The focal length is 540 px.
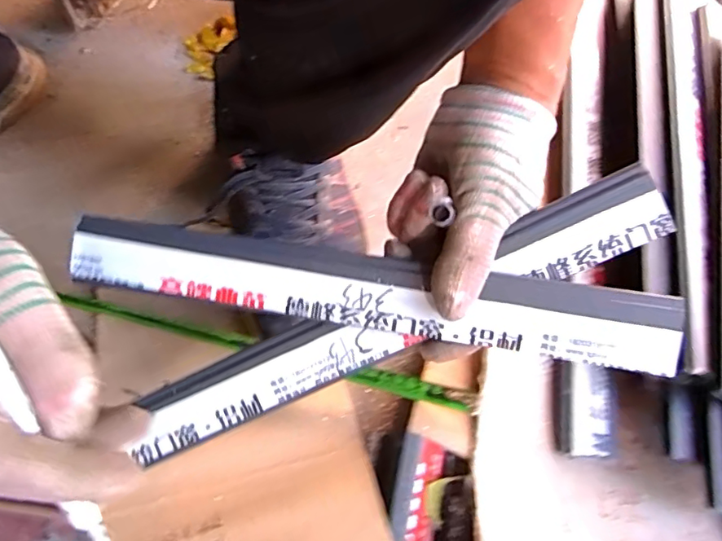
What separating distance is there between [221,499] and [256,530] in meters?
0.03

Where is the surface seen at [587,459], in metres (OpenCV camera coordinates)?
(0.165, 0.137, 0.392)

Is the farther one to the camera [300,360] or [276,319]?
[276,319]

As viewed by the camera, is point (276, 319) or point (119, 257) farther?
point (276, 319)

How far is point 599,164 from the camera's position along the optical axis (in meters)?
0.49

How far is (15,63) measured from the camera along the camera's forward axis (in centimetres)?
54.0

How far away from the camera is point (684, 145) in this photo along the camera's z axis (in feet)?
1.51

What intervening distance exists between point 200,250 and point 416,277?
12.7cm

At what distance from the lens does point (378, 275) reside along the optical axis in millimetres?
305

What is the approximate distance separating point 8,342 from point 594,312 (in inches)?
11.00

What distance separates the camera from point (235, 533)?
0.35 metres

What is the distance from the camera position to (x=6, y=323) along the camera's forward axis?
209 mm

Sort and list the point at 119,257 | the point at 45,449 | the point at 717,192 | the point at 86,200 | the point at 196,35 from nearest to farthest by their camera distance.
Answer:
the point at 45,449, the point at 119,257, the point at 717,192, the point at 86,200, the point at 196,35

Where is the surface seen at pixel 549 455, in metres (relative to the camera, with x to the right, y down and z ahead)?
(0.138, 0.136, 0.395)

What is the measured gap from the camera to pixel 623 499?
0.38 m

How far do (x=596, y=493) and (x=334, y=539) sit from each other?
18.7 cm

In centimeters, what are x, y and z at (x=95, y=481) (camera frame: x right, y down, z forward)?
(-10.1, 8.0, 20.5)

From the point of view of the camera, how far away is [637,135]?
467 millimetres

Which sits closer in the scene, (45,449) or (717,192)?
(45,449)

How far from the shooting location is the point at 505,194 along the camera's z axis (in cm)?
29.0

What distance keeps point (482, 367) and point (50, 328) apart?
299 mm

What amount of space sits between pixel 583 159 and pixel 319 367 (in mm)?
333

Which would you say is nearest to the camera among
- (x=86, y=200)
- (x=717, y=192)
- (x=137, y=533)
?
(x=137, y=533)
